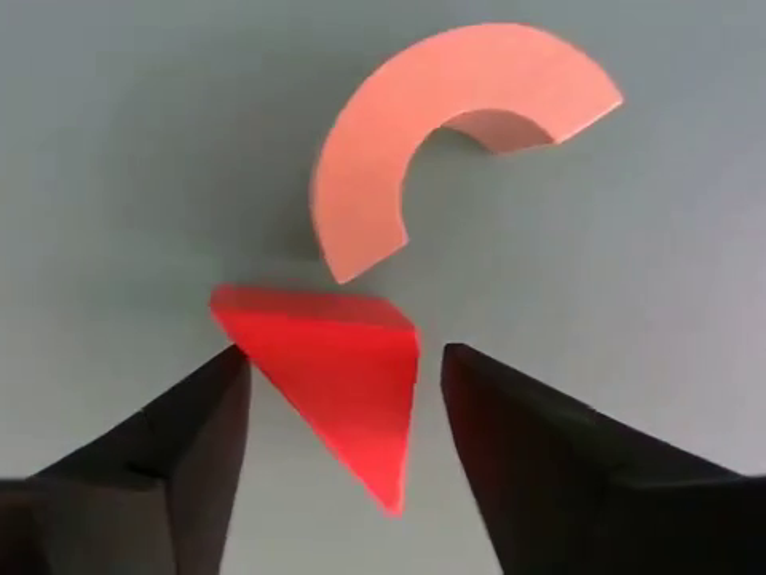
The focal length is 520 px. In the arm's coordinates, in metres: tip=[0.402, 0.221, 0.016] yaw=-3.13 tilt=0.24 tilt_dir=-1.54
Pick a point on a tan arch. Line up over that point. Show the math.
Tan arch: at (390, 120)
Going straight down, the gripper lands at: (358, 371)
Error right in the picture ~ 0.003 m
Error up in the picture ~ 0.048 m
Picture right, in the arm's axes = (cos(yaw), sin(yaw)) = (cos(-3.13), sin(-3.13)) = (-1.000, -0.012)
Picture up, in the arm's axes = (-sin(yaw), cos(yaw)) = (0.012, -1.000)
Move = error right * picture right + error up * picture up = 0.003 * (-1.000, -0.012) + 0.048 * (0.012, -1.000) = (-0.002, -0.048) m
New position = tip + move = (0.402, 0.221) + (-0.002, -0.048) = (0.400, 0.173) m
Distance to move = sqrt((-0.002)**2 + (-0.048)**2) = 0.048 m
Lined up already (within 0.02 m)? 0.048 >= 0.02, so no
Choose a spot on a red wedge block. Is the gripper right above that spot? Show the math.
Red wedge block: at (337, 372)
Going straight down, the gripper lands at: (358, 371)
Error right in the picture ~ -0.005 m
Error up in the picture ~ 0.003 m
Picture right, in the arm's axes = (cos(yaw), sin(yaw)) = (cos(-3.13), sin(-3.13)) = (-1.000, -0.012)
Picture up, in the arm's axes = (-sin(yaw), cos(yaw)) = (0.012, -1.000)
Move = error right * picture right + error up * picture up = -0.005 * (-1.000, -0.012) + 0.003 * (0.012, -1.000) = (0.005, -0.003) m
New position = tip + move = (0.402, 0.221) + (0.005, -0.003) = (0.407, 0.218) m
Distance to move = sqrt(0.005**2 + (-0.003)**2) = 0.006 m
Lined up (within 0.02 m)? 0.006 < 0.02, so yes
